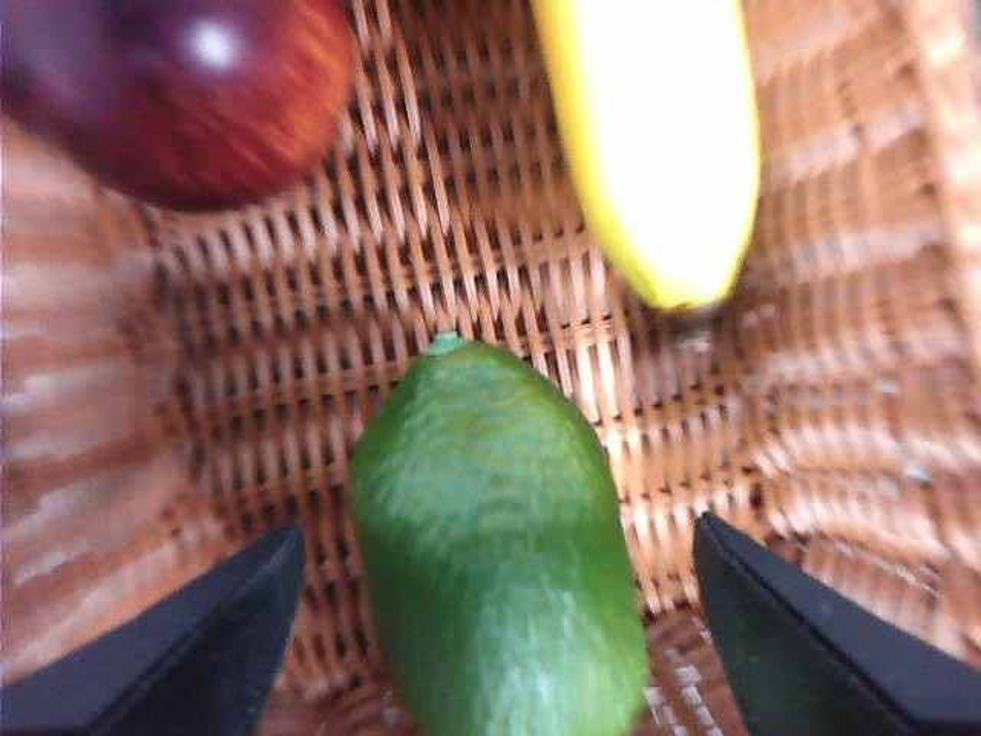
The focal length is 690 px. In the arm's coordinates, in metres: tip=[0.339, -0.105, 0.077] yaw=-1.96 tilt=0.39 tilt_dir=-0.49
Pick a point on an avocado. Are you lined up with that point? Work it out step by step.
Avocado: pixel (498, 554)
Where the gripper would land: (507, 536)
Error right in the picture ≈ -0.001 m
Error up in the picture ≈ -0.002 m
Picture right, in the arm's axes = (cos(yaw), sin(yaw)) = (cos(-1.96), sin(-1.96)) = (-0.379, -0.925)
Picture up, in the arm's axes = (-sin(yaw), cos(yaw)) = (0.925, -0.379)
Move = error right × picture right + error up × picture up = -0.001 × (-0.379, -0.925) + (-0.002) × (0.925, -0.379) = (-0.001, 0.002) m
Target = tip + move = (0.339, -0.105) + (-0.001, 0.002) = (0.338, -0.103) m
Distance to move = √((-0.001)² + 0.002²) = 0.002 m
Lined up (within 0.02 m)? 0.002 < 0.02, so yes
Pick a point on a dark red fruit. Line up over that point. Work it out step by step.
Dark red fruit: pixel (170, 92)
Where the gripper would land: (507, 536)
Error right in the picture ≈ -0.054 m
Error up in the picture ≈ 0.074 m
Picture right, in the arm's axes = (cos(yaw), sin(yaw)) = (cos(-1.96), sin(-1.96)) = (-0.379, -0.925)
Picture up, in the arm's axes = (-sin(yaw), cos(yaw)) = (0.925, -0.379)
Move = error right × picture right + error up × picture up = -0.054 × (-0.379, -0.925) + 0.074 × (0.925, -0.379) = (0.089, 0.022) m
Target = tip + move = (0.339, -0.105) + (0.089, 0.022) = (0.428, -0.083) m
Distance to move = √(0.089² + 0.022²) = 0.092 m
Lined up already (within 0.02 m)? 0.092 ≥ 0.02, so no
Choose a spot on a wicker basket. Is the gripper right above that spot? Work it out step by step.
Wicker basket: pixel (462, 230)
Where the gripper would land: (507, 536)
Error right in the picture ≈ -0.009 m
Error up in the picture ≈ 0.066 m
Picture right, in the arm's axes = (cos(yaw), sin(yaw)) = (cos(-1.96), sin(-1.96)) = (-0.379, -0.925)
Picture up, in the arm's axes = (-sin(yaw), cos(yaw)) = (0.925, -0.379)
Move = error right × picture right + error up × picture up = -0.009 × (-0.379, -0.925) + 0.066 × (0.925, -0.379) = (0.064, -0.017) m
Target = tip + move = (0.339, -0.105) + (0.064, -0.017) = (0.403, -0.122) m
Distance to move = √(0.064² + (-0.017)²) = 0.066 m
Lined up (within 0.02 m)? 0.066 ≥ 0.02, so no
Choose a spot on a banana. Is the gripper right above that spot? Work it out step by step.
Banana: pixel (652, 138)
Where the gripper would land: (507, 536)
Error right in the picture ≈ 0.029 m
Error up in the picture ≈ 0.075 m
Picture right, in the arm's axes = (cos(yaw), sin(yaw)) = (cos(-1.96), sin(-1.96)) = (-0.379, -0.925)
Picture up, in the arm's axes = (-sin(yaw), cos(yaw)) = (0.925, -0.379)
Move = error right × picture right + error up × picture up = 0.029 × (-0.379, -0.925) + 0.075 × (0.925, -0.379) = (0.058, -0.055) m
Target = tip + move = (0.339, -0.105) + (0.058, -0.055) = (0.397, -0.160) m
Distance to move = √(0.058² + (-0.055)²) = 0.080 m
Lined up (within 0.02 m)? 0.080 ≥ 0.02, so no
